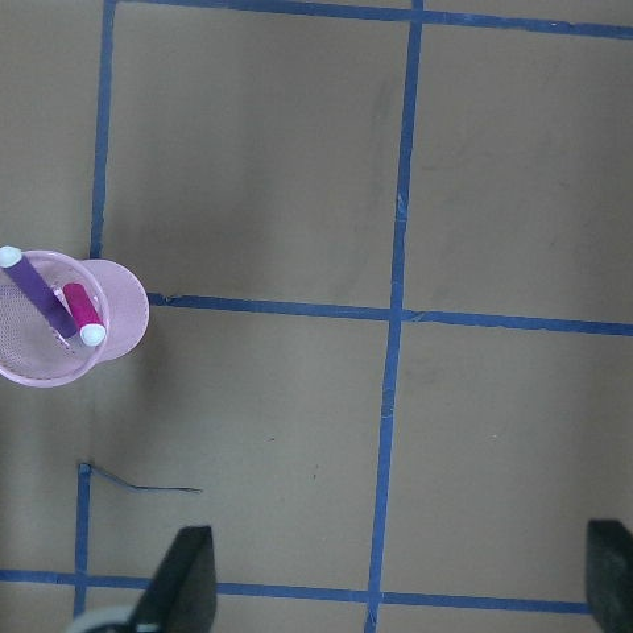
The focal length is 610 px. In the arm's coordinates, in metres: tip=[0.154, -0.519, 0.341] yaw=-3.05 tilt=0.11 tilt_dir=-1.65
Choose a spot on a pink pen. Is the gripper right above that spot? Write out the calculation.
Pink pen: pixel (82, 310)
Spot straight below the gripper: (359, 386)
Offset right in the picture: about -0.186 m
Offset up in the picture: about 0.066 m
Picture right, in the arm's axes = (cos(yaw), sin(yaw)) = (cos(-3.05), sin(-3.05)) = (-0.996, -0.091)
Picture up, in the arm's axes = (-sin(yaw), cos(yaw)) = (0.091, -0.996)
Move = offset right * picture right + offset up * picture up = -0.186 * (-0.996, -0.091) + 0.066 * (0.091, -0.996) = (0.191, -0.049) m
New position = tip + move = (0.154, -0.519) + (0.191, -0.049) = (0.345, -0.568) m
Length of the move = sqrt(0.191^2 + (-0.049)^2) = 0.197 m
Lined up (within 0.02 m)? 0.197 >= 0.02, so no
